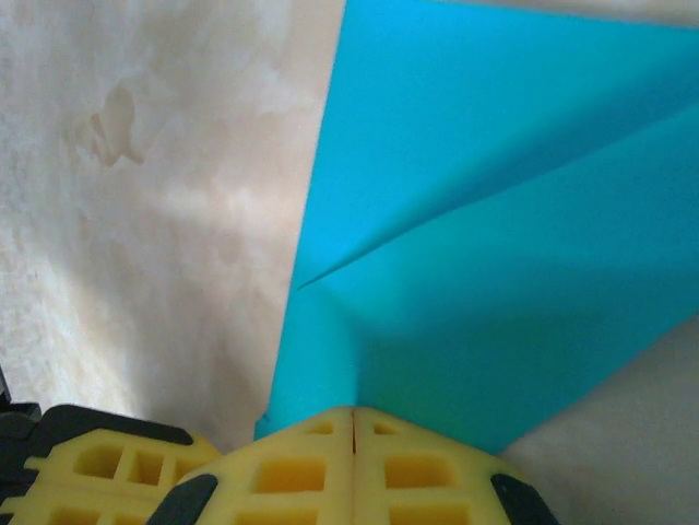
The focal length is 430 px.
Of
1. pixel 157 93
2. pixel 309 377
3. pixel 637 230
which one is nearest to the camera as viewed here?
pixel 637 230

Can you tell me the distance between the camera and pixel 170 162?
0.132m

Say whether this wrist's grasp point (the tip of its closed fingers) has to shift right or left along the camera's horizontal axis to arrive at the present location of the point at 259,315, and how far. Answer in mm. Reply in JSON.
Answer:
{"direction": "left", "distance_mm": 25}

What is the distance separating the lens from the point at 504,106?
62mm

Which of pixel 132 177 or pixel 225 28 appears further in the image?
pixel 132 177

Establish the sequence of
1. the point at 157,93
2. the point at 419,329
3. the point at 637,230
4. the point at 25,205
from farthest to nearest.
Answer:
the point at 25,205
the point at 157,93
the point at 419,329
the point at 637,230

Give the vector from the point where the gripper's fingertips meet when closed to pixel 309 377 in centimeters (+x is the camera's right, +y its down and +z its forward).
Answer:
(-1.0, -1.0, 0.6)

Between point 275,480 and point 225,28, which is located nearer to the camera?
point 275,480

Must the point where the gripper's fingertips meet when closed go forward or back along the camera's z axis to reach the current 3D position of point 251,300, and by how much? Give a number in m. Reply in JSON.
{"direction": "forward", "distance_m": 0.022}

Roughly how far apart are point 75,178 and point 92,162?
0.023 meters

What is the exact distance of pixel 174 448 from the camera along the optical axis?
123 millimetres

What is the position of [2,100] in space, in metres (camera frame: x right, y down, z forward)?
(-0.203, -0.098, 0.249)

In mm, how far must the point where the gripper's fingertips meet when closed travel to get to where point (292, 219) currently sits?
49

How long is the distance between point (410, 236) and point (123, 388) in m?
0.169

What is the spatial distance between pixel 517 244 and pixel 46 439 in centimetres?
12.3

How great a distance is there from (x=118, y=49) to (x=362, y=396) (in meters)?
0.141

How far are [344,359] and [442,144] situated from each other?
4.7cm

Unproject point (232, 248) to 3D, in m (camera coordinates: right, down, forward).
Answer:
(-0.032, -0.005, 0.118)

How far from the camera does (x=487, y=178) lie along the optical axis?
6.5 cm

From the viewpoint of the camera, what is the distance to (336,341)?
0.090 m

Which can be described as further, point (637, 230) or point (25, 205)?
point (25, 205)

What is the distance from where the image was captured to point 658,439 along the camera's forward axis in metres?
0.058

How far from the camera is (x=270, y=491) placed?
0.232ft

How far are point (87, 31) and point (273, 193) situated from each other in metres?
0.120

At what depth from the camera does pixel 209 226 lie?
0.123 m

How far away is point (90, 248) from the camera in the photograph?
0.625 feet

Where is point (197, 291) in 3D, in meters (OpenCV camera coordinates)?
(-0.048, 0.008, 0.134)
